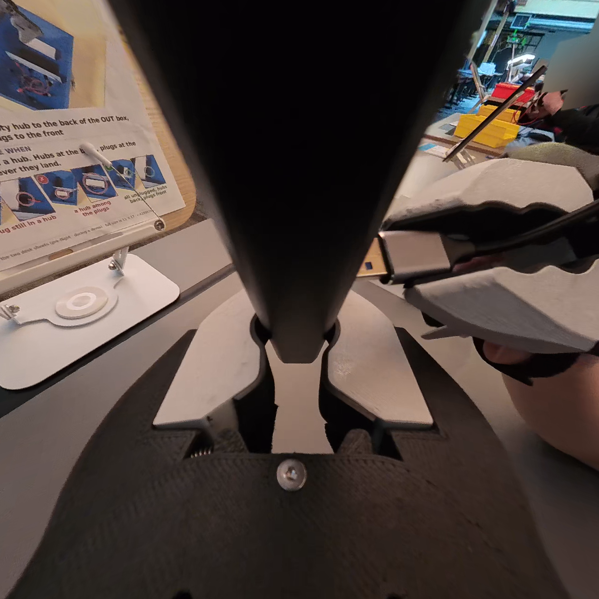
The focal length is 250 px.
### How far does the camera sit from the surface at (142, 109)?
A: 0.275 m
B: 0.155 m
A

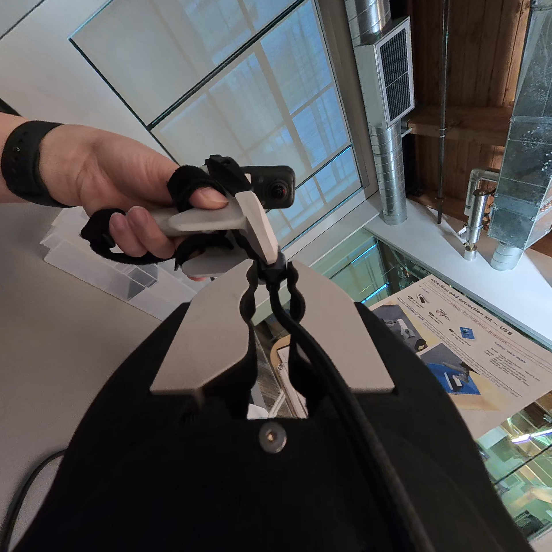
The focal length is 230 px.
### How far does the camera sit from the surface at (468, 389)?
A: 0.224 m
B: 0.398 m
B

